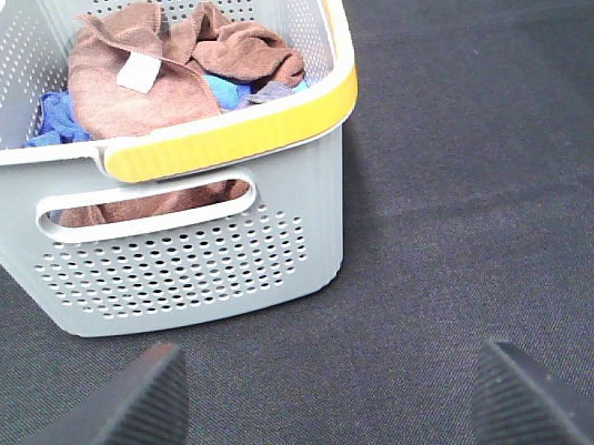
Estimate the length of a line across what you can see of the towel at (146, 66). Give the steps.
Actual span ≈ 20.5 cm
Edges: (69, 85), (277, 35)
Span in pixels = √((277 - 69)² + (85 - 35)²) = 214 px
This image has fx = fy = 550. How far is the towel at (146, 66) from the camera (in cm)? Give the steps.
Distance from the camera = focal length × actual span / span in pixels = 550 × 20.5 / 214 = 52.7 cm
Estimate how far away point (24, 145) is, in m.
0.454
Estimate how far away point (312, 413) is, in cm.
37.7
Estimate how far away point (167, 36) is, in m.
0.583
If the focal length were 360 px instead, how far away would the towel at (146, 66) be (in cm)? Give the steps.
Distance from the camera = focal length × actual span / span in pixels = 360 × 20.5 / 214 = 34.5 cm
